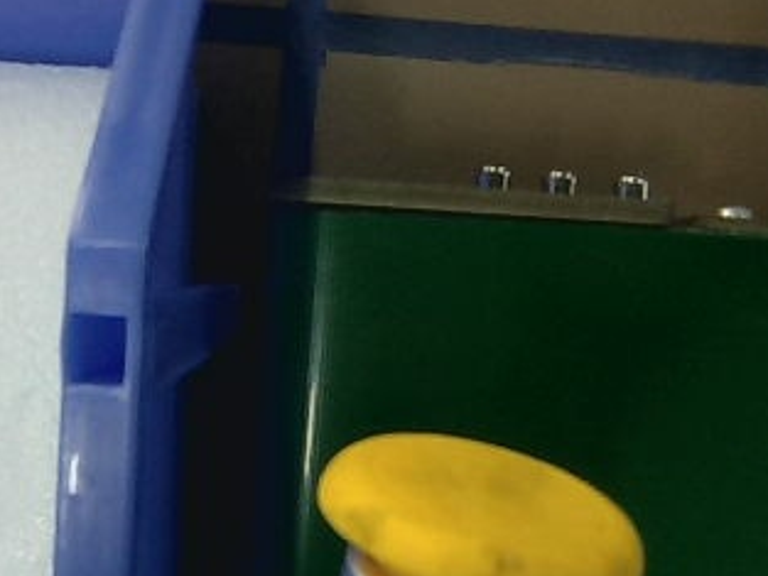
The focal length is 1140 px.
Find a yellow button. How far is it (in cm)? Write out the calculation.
Location: (482, 533)
Endpoints: (321, 499), (641, 563)
Span in pixels = √((641 - 321)² + (563 - 499)²) = 326 px
True span ≈ 4.0 cm
Distance = focal length × true span / span in pixels = 1140 × 4.0 / 326 = 14.0 cm
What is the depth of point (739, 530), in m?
0.23
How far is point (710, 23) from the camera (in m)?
0.29
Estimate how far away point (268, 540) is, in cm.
24.1
